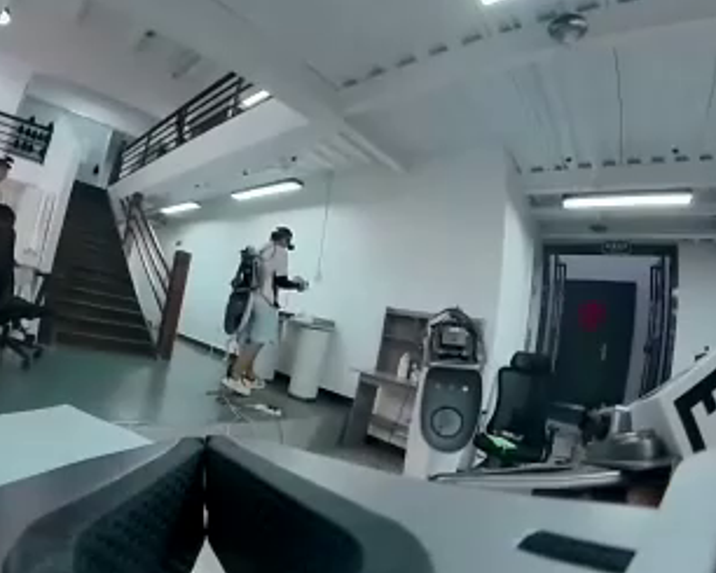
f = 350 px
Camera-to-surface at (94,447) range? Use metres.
0.64 m
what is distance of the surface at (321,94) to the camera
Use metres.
2.57 m
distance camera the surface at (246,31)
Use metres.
1.95 m
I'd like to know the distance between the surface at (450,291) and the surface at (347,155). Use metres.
1.78 m
